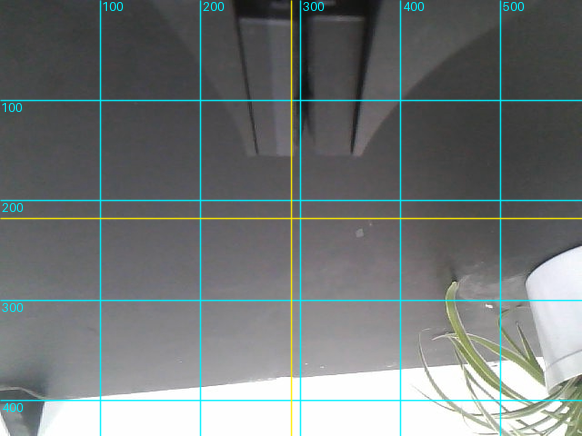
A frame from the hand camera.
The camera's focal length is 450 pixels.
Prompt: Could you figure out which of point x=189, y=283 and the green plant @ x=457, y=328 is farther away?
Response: The green plant @ x=457, y=328.

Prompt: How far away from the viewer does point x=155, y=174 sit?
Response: 33 cm.

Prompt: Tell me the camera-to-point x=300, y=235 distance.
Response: 42 cm.

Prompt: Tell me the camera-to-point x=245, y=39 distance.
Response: 8 cm.

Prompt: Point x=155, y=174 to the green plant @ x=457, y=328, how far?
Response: 41 cm.

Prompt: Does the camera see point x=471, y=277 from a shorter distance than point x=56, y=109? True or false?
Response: False.

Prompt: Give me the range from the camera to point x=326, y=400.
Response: 81 cm.

